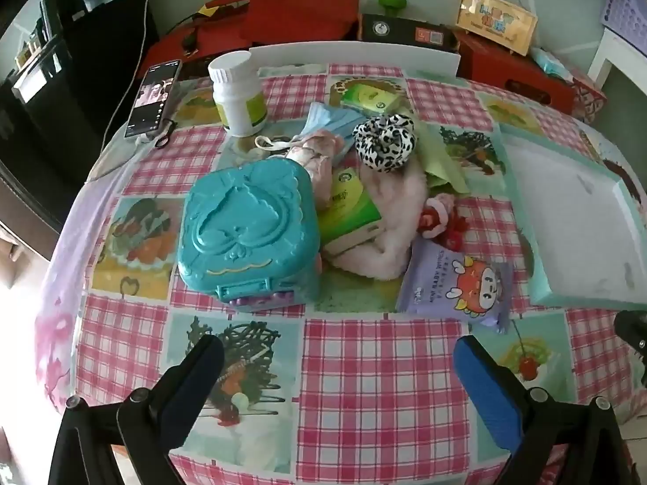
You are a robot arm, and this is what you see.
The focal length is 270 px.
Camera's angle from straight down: 29 degrees
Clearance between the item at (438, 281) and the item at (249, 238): 5cm
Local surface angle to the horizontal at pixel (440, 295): 16 degrees
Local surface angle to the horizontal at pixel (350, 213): 12 degrees
